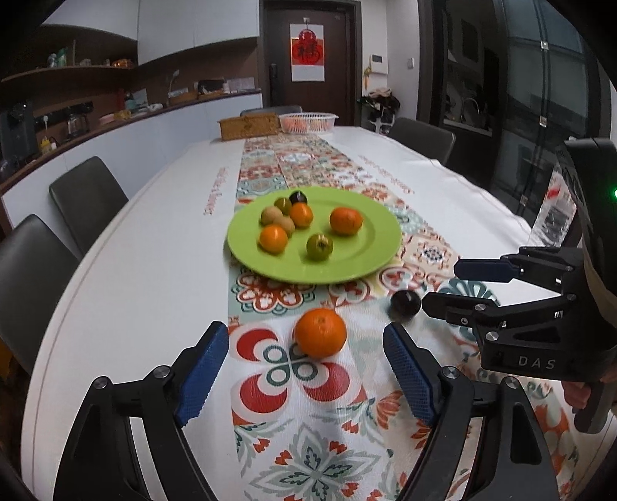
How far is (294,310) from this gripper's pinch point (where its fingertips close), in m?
0.083

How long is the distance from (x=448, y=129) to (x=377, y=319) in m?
2.250

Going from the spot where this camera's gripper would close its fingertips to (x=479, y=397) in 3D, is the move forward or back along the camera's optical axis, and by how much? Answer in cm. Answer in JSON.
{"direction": "back", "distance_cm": 7.2}

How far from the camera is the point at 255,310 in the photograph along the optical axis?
0.213 metres

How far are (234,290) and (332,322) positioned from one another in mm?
115

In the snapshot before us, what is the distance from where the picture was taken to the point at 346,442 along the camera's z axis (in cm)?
12.3

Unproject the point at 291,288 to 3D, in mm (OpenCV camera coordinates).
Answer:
(-14, 26, 233)

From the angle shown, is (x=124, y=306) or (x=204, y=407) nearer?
(x=204, y=407)

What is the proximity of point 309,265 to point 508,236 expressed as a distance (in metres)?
0.365

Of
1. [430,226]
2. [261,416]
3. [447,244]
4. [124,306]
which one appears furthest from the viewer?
[430,226]

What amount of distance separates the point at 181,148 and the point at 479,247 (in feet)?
6.642

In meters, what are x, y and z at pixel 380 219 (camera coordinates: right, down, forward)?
(0.100, -0.056, 0.302)

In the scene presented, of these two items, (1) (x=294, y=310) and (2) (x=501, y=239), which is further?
(2) (x=501, y=239)

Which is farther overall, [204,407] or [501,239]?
[501,239]

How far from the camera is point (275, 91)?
1.831m

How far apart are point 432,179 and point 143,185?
155.8cm

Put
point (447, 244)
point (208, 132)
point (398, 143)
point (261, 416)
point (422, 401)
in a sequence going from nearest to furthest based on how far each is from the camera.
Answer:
point (422, 401)
point (261, 416)
point (447, 244)
point (398, 143)
point (208, 132)

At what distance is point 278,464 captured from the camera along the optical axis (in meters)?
0.111

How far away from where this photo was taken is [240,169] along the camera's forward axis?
537mm

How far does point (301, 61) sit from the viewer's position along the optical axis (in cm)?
166.9

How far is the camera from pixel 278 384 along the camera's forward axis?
0.158 meters

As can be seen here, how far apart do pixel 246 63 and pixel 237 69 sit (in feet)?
0.319

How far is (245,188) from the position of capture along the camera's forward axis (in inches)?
17.24

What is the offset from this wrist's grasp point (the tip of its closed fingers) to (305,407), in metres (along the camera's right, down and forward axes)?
(0.000, 0.067, 0.014)

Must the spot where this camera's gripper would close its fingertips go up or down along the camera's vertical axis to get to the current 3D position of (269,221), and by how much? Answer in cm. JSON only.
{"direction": "up", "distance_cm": 8.7}

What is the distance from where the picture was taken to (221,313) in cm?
21.0

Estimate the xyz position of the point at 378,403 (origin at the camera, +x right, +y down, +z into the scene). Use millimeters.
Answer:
(52, 102, 143)
